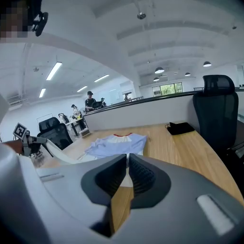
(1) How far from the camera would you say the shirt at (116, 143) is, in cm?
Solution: 54.4 cm
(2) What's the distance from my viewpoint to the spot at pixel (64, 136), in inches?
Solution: 41.5 in
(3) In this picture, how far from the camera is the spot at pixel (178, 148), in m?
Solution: 0.317 m
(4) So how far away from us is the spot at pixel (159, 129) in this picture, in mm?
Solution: 561 mm
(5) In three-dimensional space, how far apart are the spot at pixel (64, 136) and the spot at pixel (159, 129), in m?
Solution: 1.404 m
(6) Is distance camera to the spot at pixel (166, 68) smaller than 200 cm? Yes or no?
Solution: No
